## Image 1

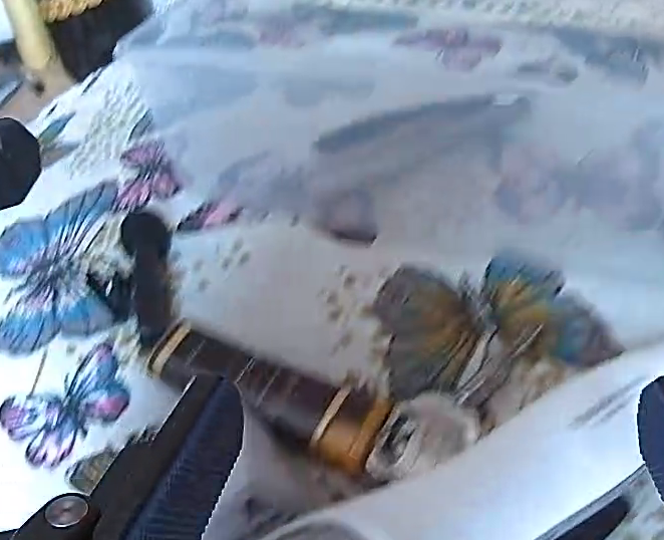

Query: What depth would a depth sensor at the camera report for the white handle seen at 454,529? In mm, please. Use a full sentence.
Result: In camera coordinates, the white handle seen at 454,529 has a depth of 122 mm.
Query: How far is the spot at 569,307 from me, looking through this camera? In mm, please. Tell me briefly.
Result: The spot at 569,307 sits 187 mm from the camera.
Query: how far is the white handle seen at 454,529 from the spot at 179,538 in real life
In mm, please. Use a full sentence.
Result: The spot at 179,538 and the white handle seen at 454,529 are 61 mm apart.
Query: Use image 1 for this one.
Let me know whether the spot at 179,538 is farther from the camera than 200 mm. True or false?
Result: false
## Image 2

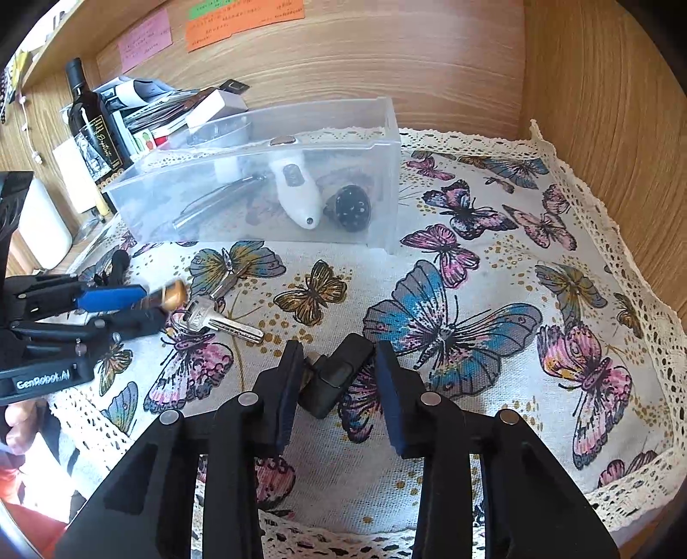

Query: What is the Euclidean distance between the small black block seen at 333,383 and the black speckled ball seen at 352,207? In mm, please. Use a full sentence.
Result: Taking depth into account, the small black block seen at 333,383 and the black speckled ball seen at 352,207 are 101 mm apart.
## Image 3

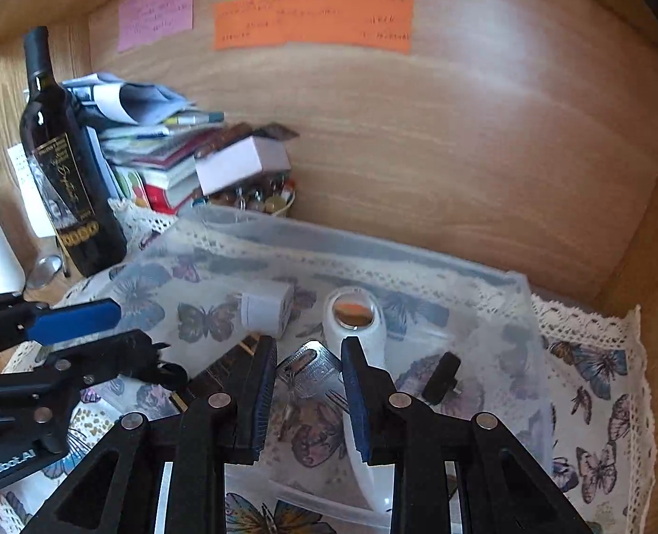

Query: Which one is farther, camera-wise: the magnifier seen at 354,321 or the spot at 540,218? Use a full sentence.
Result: Out of the magnifier seen at 354,321 and the spot at 540,218, the one further from the camera is the spot at 540,218.
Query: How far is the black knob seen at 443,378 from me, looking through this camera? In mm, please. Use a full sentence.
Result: The black knob seen at 443,378 sits 184 mm from the camera.
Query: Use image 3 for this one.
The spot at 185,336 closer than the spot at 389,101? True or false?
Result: true
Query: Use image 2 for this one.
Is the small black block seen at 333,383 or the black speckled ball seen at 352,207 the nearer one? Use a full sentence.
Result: Between the small black block seen at 333,383 and the black speckled ball seen at 352,207, the one closer to the camera is the small black block.
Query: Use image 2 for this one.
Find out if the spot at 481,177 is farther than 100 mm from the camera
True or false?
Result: true
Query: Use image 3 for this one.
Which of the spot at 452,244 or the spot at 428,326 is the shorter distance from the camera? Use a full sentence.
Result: Of the spot at 428,326 and the spot at 452,244, the one nearer the lens is the spot at 428,326.
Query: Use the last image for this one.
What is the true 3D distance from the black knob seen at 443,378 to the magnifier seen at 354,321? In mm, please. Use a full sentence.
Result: The Euclidean distance from the black knob seen at 443,378 to the magnifier seen at 354,321 measures 80 mm.
